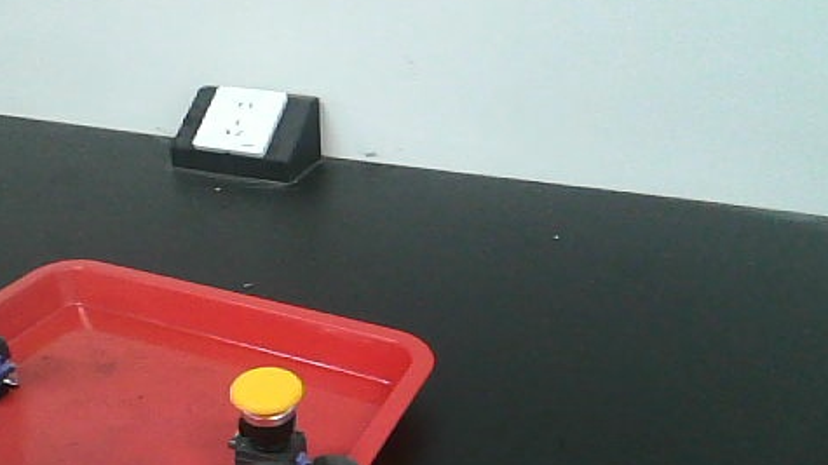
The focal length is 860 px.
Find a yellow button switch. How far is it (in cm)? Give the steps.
Pixel: (264, 392)
Edges: (230, 391), (304, 391)
Span in pixels = 304 - 230 = 74 px
Actual span ≈ 3.9 cm
Depth = focal length * actual span / span in pixels = 860 * 3.9 / 74 = 45.3 cm
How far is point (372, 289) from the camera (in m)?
0.707
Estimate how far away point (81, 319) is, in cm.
67.3
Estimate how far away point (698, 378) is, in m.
0.589
